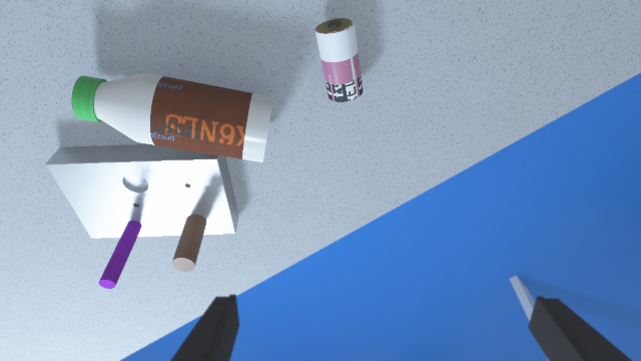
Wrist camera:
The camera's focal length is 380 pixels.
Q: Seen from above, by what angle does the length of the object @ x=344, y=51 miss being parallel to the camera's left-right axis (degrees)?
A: 79
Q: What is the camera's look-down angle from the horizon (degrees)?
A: 50
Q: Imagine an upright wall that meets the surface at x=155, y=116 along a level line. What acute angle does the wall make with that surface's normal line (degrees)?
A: 24
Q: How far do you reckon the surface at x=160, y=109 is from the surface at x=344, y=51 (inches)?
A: 5
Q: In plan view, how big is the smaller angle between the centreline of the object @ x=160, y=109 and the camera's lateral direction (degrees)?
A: 13
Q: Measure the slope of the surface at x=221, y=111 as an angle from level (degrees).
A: 49
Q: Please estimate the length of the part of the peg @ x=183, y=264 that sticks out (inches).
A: 2
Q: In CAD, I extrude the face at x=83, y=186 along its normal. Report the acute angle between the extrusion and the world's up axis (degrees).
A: 0
